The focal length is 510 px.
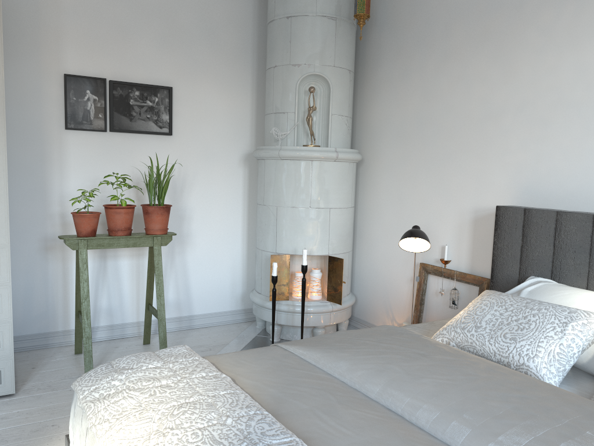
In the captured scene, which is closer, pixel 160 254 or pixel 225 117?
pixel 160 254

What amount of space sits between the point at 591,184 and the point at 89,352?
273 centimetres

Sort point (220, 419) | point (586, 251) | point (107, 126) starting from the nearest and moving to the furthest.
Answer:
point (220, 419)
point (586, 251)
point (107, 126)

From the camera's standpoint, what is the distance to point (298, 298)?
11.6ft

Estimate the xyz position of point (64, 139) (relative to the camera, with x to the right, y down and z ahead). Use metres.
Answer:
(-1.48, -0.59, 3.28)

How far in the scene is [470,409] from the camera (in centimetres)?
130

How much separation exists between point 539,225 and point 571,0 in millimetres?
1065

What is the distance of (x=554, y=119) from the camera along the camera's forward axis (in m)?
2.51

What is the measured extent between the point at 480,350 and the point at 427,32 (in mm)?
2174

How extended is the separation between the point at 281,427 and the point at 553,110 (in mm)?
2122

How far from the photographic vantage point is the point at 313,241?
135 inches

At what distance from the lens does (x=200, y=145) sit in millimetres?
3735

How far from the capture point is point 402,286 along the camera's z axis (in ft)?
11.5

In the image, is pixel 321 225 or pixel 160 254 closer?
pixel 160 254

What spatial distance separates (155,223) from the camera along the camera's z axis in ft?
10.2

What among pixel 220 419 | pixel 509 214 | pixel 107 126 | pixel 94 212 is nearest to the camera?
pixel 220 419

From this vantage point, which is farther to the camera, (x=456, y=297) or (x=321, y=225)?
(x=321, y=225)

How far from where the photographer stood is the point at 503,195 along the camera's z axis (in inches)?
109

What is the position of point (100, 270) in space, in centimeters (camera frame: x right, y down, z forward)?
(-133, 26, 349)

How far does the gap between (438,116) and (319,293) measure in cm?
138

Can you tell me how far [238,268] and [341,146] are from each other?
4.13ft

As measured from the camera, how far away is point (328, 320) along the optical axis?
3.51m

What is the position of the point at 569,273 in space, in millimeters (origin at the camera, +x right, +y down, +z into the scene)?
(1217, 182, 2298)
